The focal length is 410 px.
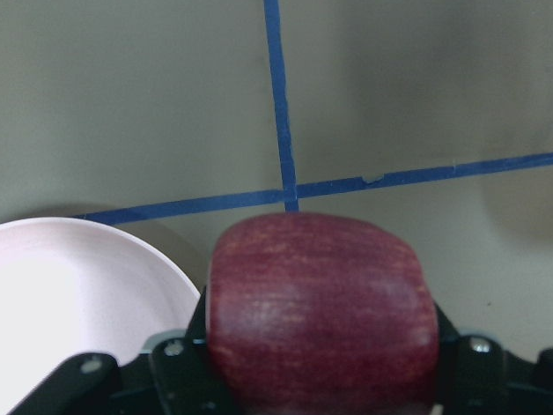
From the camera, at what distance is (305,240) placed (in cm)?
12.9

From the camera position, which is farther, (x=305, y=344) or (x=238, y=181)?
(x=238, y=181)

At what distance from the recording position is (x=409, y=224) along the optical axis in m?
0.31

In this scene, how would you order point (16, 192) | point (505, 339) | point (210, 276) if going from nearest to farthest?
point (210, 276) → point (16, 192) → point (505, 339)

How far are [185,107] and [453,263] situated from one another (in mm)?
229

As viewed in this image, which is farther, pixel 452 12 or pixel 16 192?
pixel 452 12

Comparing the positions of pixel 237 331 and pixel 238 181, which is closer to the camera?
pixel 237 331

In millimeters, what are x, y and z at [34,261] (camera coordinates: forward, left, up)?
(264, 154, -34)

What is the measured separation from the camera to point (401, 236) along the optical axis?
307 mm

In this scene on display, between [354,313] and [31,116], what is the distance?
0.808 feet

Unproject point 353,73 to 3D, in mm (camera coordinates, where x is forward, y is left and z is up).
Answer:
(286, -54, 93)

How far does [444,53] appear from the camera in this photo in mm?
294

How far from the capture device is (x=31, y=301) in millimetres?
270

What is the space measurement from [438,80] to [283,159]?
0.13 m

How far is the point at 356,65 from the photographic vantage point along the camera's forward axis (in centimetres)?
28.6

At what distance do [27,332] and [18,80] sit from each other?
0.531 ft

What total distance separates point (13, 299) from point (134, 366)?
0.21m

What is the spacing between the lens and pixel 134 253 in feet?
0.86

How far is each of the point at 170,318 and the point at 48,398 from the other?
0.632ft

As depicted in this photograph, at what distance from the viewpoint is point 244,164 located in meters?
0.28

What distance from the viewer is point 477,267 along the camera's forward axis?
0.32 m

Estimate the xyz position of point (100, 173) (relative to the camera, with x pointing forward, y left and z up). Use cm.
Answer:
(27.1, 11.5, 2.2)

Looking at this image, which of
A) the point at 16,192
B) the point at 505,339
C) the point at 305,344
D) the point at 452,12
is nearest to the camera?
the point at 305,344
